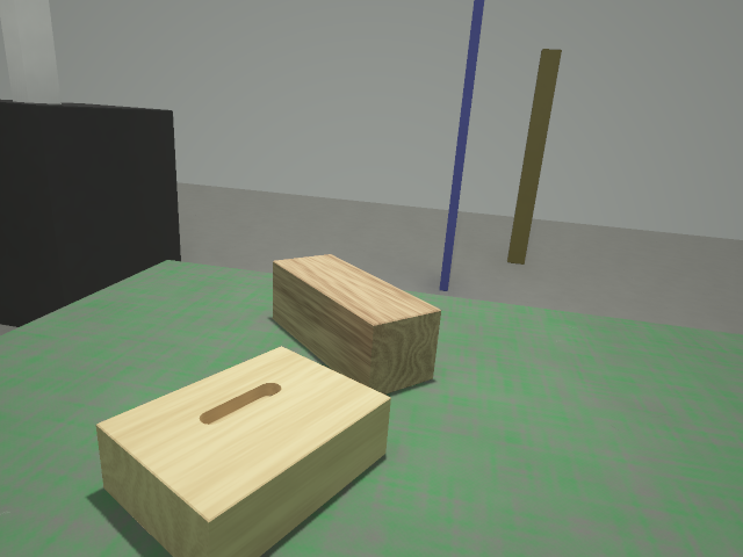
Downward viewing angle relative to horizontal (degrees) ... 18
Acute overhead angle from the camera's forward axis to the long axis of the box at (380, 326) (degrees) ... 37
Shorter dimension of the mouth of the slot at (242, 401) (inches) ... 0.4
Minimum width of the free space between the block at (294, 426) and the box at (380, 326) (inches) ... 1.2
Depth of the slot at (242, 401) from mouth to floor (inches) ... 0.3
